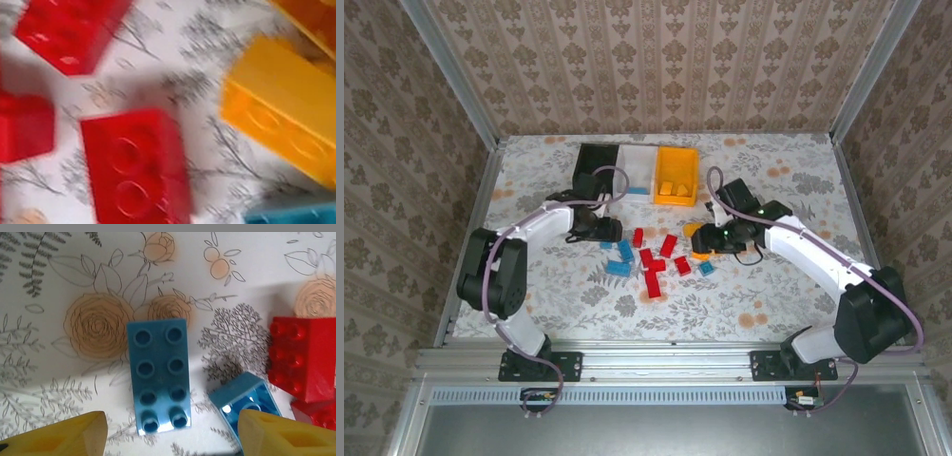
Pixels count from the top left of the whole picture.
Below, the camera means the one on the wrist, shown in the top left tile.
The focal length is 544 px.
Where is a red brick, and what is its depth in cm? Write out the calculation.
Location: (135, 173)
Edges: (91, 186), (188, 168)
Size in pixels = √((188 − 91)² + (186 − 168)²) = 99 px
Real size ≈ 3.7 cm
Depth = focal length × real size ÷ size in pixels = 544 × 3.7 ÷ 99 = 20.3 cm
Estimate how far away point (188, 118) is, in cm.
20.8
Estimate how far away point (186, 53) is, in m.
0.20
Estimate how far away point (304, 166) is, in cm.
17.9
